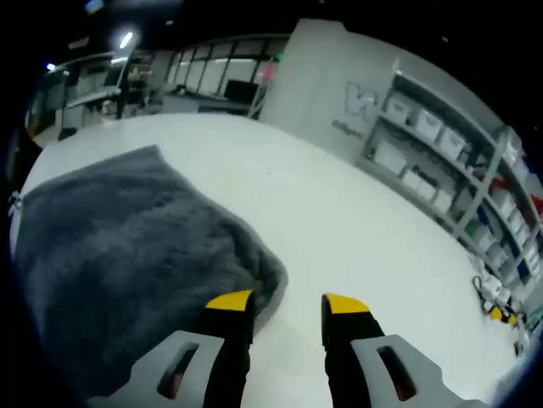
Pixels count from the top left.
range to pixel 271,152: 52.4 centimeters.
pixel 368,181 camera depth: 68.7 centimeters.
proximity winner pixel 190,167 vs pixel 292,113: Pixel 190,167.
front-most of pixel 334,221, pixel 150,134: Pixel 334,221.
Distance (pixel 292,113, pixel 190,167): 254.6 centimeters.
